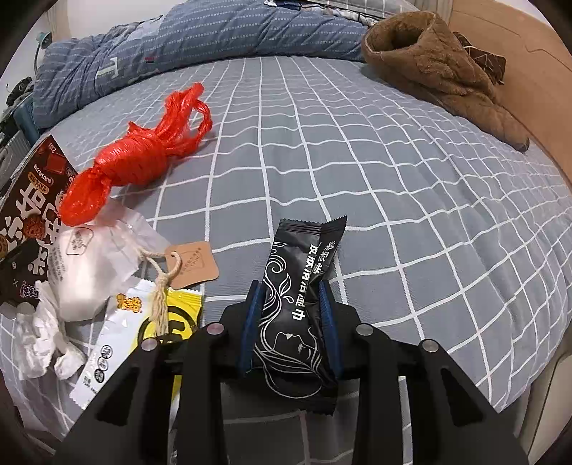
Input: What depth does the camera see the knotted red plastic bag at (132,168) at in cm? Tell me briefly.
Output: 15.1 centimeters from the camera.
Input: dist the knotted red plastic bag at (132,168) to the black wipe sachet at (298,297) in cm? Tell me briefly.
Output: Approximately 16.7 centimeters.
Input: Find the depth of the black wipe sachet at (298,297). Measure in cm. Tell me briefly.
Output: Approximately 11.7 centimeters.
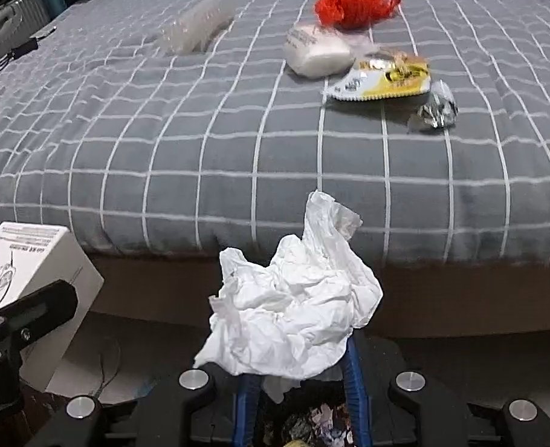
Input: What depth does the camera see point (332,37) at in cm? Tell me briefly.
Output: 33.7 centimeters from the camera.
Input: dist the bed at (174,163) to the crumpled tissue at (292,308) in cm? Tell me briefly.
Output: Approximately 23.6 centimeters.
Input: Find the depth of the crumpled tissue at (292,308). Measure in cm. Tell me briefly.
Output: Approximately 9.8 centimeters.
